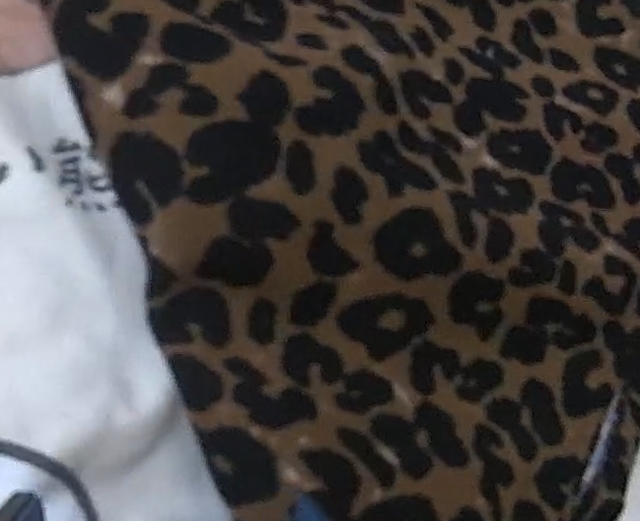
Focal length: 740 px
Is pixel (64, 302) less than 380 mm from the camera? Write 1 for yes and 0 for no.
1

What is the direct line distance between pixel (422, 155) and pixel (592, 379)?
108 mm

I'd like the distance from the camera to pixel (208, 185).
207 mm

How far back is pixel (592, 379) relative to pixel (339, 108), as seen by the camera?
36 mm

